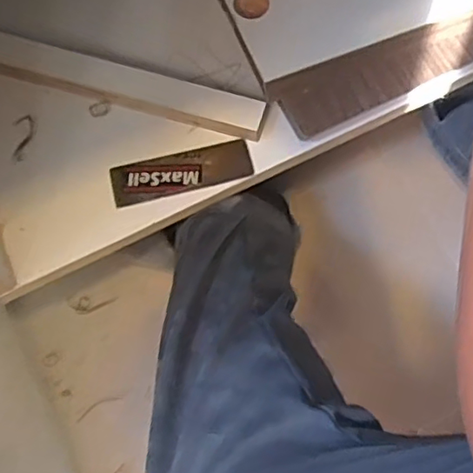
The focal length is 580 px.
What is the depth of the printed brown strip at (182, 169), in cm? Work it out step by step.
Edge pixels: (112, 189), (250, 156)
Real span: about 13.8 cm
Apparent span = sqrt((250 - 112)^2 + (189 - 156)^2) = 142 px
Depth = focal length * real span / apparent span = 580 * 13.8 / 142 = 56.4 cm
